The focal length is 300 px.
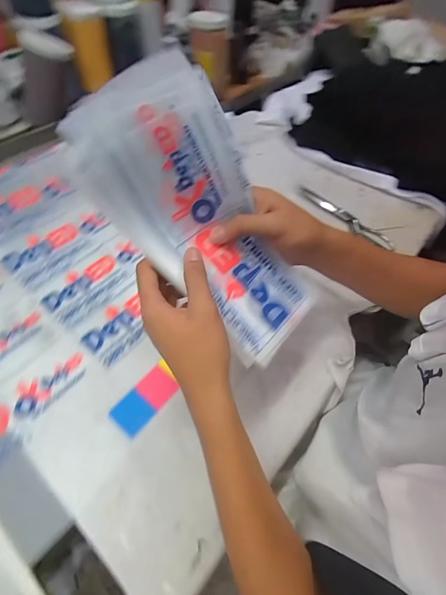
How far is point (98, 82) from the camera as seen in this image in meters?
0.895

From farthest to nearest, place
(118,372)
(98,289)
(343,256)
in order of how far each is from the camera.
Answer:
(98,289) > (118,372) > (343,256)

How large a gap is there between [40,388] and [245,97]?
951 mm

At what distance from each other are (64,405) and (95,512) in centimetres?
12.5

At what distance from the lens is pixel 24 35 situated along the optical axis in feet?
2.133

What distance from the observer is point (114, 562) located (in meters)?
0.295

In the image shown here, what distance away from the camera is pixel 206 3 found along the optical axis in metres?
1.213

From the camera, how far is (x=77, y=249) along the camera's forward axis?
515 millimetres

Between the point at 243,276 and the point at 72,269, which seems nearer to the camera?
the point at 243,276

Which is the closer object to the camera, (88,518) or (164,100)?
(164,100)

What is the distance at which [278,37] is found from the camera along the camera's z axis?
0.972 meters

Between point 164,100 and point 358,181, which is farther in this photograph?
point 358,181

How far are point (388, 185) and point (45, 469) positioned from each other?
78.0 centimetres

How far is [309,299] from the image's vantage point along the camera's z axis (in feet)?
1.087

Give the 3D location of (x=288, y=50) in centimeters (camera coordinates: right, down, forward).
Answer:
(21.7, -82.0, 99.5)

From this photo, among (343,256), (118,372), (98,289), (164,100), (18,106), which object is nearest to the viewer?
(164,100)

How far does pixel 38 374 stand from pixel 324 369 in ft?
1.261

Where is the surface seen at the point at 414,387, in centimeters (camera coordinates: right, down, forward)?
(24.5, 11.5, 38.5)

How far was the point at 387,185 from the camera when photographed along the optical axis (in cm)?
65.6

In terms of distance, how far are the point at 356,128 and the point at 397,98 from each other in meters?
0.124

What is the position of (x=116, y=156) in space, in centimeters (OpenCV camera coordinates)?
(-8.8, -11.7, 24.9)

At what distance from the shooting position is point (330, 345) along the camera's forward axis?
0.443 m

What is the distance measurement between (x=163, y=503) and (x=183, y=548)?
0.151ft
